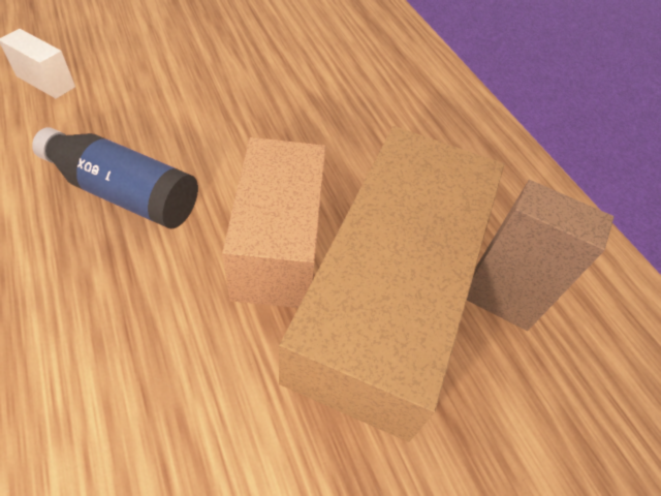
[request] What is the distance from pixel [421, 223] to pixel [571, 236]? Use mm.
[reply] 105 mm.
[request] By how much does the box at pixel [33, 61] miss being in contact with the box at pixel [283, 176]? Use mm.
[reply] 252 mm.
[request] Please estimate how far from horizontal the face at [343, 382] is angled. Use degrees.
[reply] 90 deg.
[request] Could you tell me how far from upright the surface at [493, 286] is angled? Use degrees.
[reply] 0 deg.
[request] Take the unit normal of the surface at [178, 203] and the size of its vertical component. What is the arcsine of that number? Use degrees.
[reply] 0 deg.
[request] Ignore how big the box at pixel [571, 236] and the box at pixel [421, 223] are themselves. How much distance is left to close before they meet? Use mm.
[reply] 7 mm.
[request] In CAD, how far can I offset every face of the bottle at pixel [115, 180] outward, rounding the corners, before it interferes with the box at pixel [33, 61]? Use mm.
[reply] 88 mm.
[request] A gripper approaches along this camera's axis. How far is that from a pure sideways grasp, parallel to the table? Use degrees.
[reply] 54 deg.
